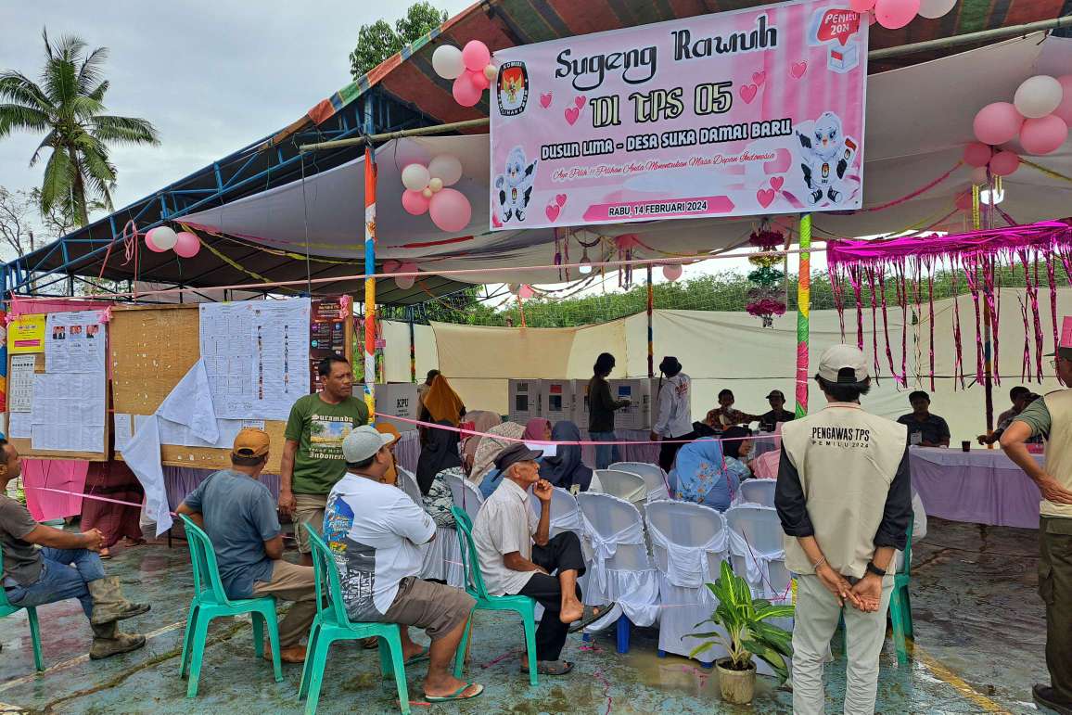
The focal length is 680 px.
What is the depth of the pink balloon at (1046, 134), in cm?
385.4
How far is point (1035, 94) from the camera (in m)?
3.723
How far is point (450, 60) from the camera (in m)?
4.145
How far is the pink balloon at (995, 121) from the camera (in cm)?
393.9
